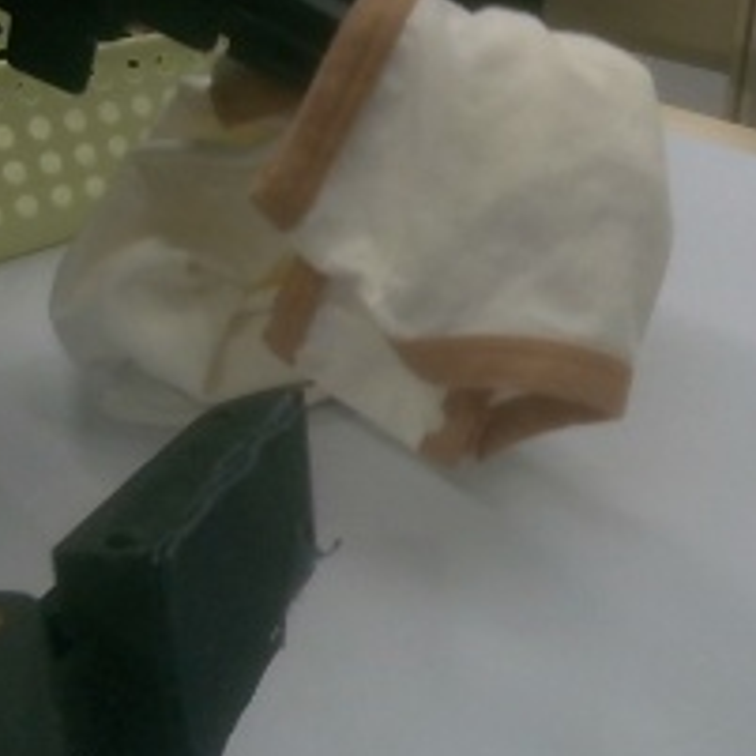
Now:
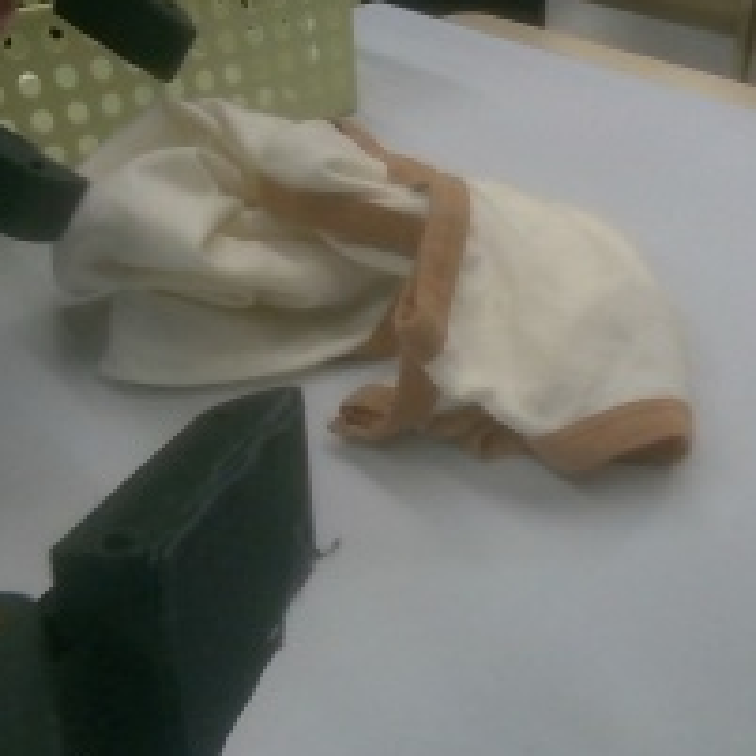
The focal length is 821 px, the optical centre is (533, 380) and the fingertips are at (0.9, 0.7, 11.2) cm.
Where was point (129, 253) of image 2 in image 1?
[124, 285]
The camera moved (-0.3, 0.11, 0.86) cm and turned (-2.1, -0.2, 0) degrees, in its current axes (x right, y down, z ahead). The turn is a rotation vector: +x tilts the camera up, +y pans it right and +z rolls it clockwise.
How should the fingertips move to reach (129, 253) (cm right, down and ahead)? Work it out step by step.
Match in image 1: (124, 285)
Lens distortion: small
Without the rotation = (124, 285) rotated by (2.1, 0.2, 0) degrees = (126, 255)
Parallax in x = 126 − 129 = -3 px, too small to triangulate
Depth by eye ≈ 24.2 cm
Right of the camera = (x − centre x) × depth ÷ focal length = (129 − 533) × 24.2 ÷ 821 = -11.9 cm
Down from the camera = (y − centre y) × depth ÷ focal length = (253 − 380) × 24.2 ÷ 821 = -3.7 cm
From the fingertips = (right, down, depth) − fingertips = (-11.9, -3.7, 24.2) − (0.9, 0.7, 11.2) = (-12.8, -4.4, 13.0) cm
Is that point where the fingertips would close? no
